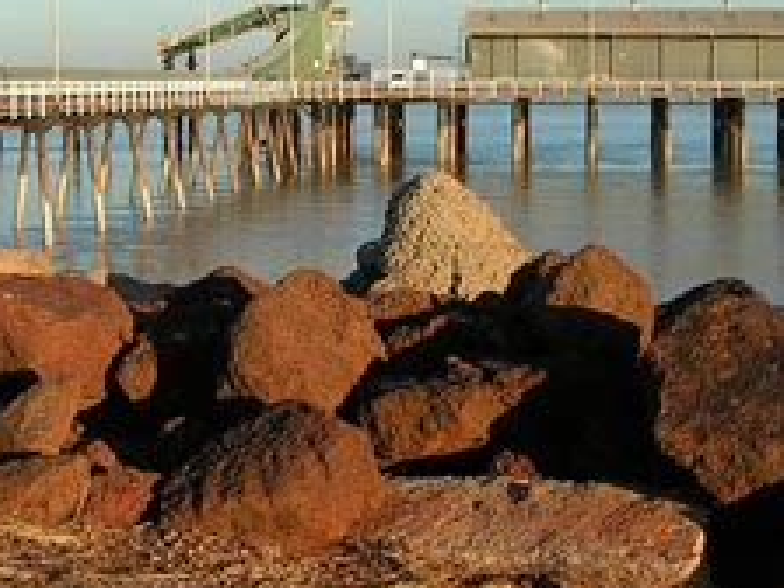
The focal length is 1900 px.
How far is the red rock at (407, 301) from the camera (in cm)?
1056.2
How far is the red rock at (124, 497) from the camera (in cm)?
769.9
